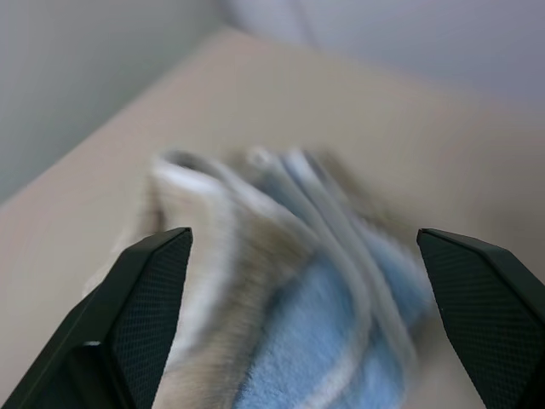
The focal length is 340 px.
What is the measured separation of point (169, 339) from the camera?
84 millimetres

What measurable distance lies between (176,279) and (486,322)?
74 mm

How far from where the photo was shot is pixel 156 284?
0.074m

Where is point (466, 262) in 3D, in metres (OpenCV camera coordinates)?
(0.047, 0.014, 0.079)

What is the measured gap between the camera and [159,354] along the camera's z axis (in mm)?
77

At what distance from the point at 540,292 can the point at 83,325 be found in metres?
0.085

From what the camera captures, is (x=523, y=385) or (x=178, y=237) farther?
(x=178, y=237)

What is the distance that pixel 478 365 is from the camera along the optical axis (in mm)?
76

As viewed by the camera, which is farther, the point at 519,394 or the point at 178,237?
the point at 178,237

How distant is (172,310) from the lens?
0.086 metres

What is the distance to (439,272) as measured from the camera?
3.65 inches

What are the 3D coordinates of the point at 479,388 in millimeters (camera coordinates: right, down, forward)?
(48, 42, 76)

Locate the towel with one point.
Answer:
(256, 231)

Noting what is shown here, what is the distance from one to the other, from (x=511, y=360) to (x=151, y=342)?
0.073 meters

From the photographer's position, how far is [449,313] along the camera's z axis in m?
0.088

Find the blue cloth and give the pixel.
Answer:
[299, 342]

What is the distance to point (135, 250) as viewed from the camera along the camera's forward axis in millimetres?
76
